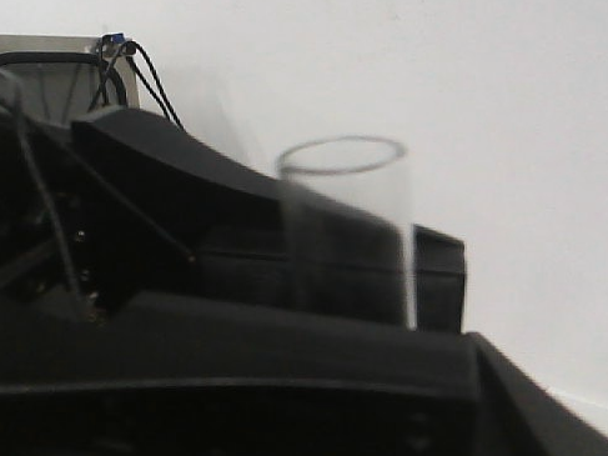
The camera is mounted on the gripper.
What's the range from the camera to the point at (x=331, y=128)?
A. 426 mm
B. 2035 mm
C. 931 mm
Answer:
C.
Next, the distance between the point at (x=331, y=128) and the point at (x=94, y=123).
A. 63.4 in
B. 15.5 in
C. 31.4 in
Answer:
C.
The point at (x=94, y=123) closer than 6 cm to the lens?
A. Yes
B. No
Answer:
B.
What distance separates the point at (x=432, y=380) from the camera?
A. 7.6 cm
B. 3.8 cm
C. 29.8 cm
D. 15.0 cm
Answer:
A.
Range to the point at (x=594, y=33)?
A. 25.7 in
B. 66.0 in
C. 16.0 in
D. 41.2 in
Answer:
A.
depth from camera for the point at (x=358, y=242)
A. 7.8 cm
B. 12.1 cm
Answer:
B.
